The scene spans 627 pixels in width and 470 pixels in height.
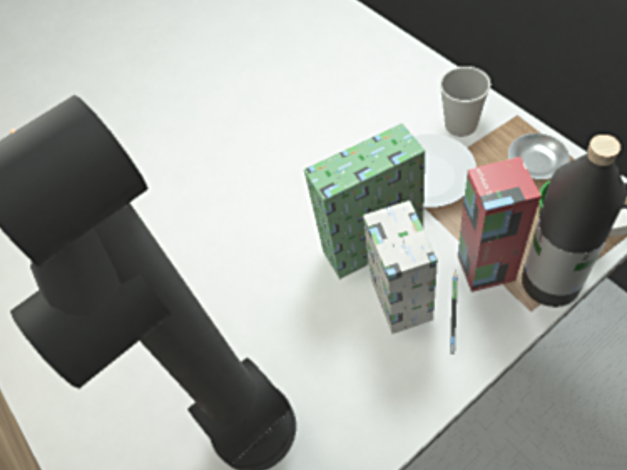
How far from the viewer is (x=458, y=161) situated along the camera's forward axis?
40.66 inches

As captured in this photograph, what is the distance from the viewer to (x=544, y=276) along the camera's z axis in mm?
825

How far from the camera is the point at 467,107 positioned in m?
1.000

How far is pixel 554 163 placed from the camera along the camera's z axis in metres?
1.012

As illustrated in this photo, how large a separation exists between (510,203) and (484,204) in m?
0.032

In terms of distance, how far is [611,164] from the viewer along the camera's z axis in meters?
0.650

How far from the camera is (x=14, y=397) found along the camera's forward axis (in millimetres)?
924

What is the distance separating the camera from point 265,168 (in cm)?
109.8

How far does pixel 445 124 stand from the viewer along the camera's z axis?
1.078 metres

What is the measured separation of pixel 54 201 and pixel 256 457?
1.628 feet

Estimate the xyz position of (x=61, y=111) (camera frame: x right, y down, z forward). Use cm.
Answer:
(-17.5, -8.6, 43.2)

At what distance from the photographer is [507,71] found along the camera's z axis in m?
1.557

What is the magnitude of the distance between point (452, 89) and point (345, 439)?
616mm

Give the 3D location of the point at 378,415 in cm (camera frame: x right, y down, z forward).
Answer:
(9.0, 24.6, 83.3)

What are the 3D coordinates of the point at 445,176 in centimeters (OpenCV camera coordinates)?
(22.7, -10.0, 102.8)
